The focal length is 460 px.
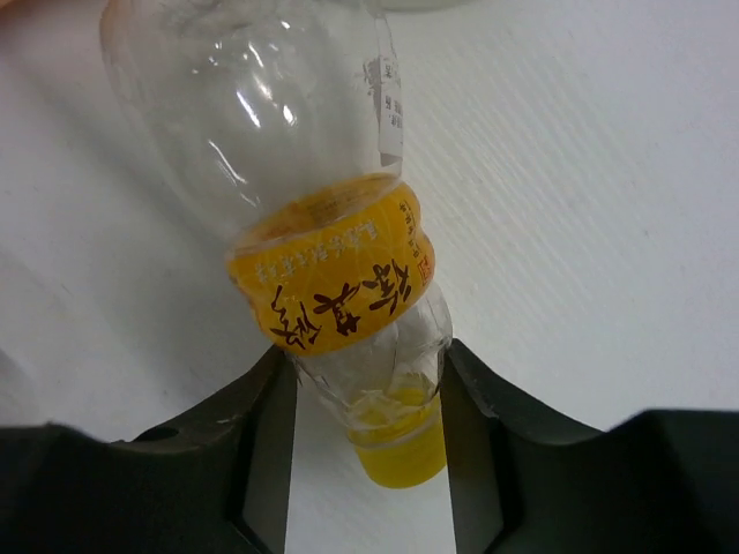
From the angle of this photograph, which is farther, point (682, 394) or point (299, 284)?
point (682, 394)

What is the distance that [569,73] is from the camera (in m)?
0.169

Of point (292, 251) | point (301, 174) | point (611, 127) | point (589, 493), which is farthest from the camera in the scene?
point (611, 127)

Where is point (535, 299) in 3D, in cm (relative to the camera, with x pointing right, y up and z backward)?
(6.1, -0.7, -17.3)

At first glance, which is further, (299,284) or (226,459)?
(299,284)

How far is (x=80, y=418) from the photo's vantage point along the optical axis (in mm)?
150

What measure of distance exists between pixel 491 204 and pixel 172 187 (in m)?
0.111

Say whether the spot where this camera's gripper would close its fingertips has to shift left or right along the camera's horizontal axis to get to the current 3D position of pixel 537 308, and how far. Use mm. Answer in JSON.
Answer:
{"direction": "right", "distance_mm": 64}

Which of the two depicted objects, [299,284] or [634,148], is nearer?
[299,284]

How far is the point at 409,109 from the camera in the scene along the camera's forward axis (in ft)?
0.526

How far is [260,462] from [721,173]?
0.668 feet

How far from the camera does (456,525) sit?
117 mm

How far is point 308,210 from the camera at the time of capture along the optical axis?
116 mm

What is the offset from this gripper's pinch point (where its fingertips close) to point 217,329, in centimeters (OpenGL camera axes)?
(-5.2, 0.6, -0.6)

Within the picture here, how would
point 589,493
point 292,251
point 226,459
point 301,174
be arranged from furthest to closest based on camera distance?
point 301,174 > point 292,251 > point 226,459 > point 589,493

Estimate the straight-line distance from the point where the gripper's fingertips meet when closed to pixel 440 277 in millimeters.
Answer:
40

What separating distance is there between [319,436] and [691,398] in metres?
0.154

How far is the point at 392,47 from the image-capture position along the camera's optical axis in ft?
0.517

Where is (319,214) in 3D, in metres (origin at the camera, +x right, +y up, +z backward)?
(-0.014, 0.016, -0.113)

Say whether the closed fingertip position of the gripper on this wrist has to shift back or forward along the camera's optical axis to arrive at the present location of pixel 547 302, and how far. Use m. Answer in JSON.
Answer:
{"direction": "forward", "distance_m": 0.025}

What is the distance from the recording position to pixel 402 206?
0.374 feet

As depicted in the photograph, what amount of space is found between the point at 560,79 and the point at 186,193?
0.463ft

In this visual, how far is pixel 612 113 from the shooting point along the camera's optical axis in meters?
0.173

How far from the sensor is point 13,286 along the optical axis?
144 millimetres

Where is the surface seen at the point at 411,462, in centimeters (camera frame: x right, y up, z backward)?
(1.1, -5.6, -13.8)

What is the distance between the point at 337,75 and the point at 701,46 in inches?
5.71

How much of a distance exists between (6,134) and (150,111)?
0.044 meters
